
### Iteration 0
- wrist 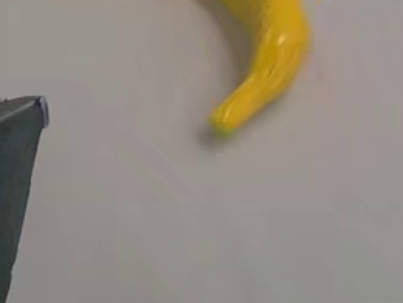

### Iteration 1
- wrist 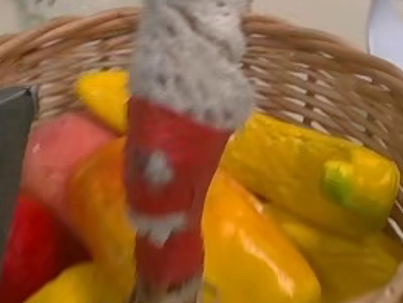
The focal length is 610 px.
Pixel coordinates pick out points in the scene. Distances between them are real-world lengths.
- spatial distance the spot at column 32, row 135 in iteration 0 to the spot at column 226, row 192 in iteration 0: 11.8 centimeters
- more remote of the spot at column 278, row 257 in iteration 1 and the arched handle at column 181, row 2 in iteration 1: The spot at column 278, row 257 in iteration 1
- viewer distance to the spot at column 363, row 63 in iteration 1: 25.7 centimeters
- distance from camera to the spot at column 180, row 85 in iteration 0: 23.3 centimeters
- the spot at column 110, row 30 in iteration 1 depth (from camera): 28.4 centimeters
